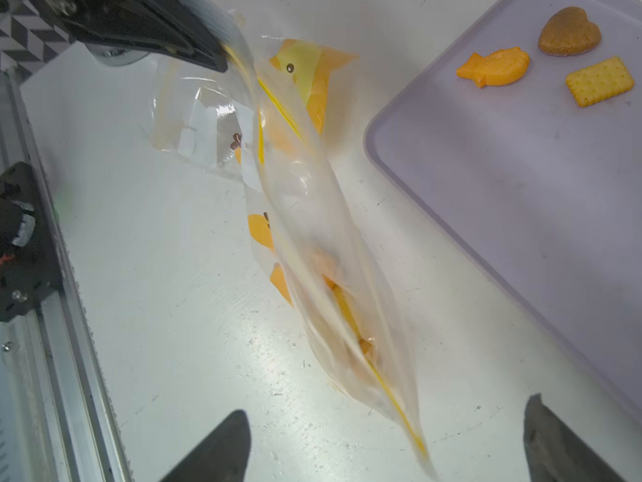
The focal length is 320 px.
* **3D dist the spot at pixel (468,375) to the spot at pixel (87,194):** 47 centimetres
* **farthest of the spot at pixel (440,143) and the spot at pixel (87,194):** The spot at pixel (87,194)
* **the spot at pixel (474,158) camera distance:** 28 centimetres
* **nearer of the spot at pixel (140,273) and the spot at pixel (468,375):** The spot at pixel (468,375)
* **the spot at pixel (433,192) distance from viewpoint:** 28 centimetres
* **the spot at pixel (288,422) z-depth:** 26 centimetres
* **straight-line distance the spot at pixel (433,192) to the spot at pixel (440,143):** 5 centimetres
